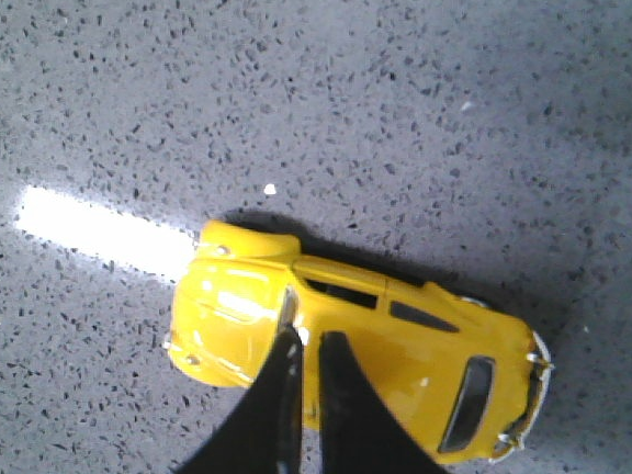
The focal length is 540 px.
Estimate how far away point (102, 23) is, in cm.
17.4
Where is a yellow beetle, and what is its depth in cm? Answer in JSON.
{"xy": [459, 369], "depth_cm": 13.4}
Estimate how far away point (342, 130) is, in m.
0.167
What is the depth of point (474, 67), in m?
0.160
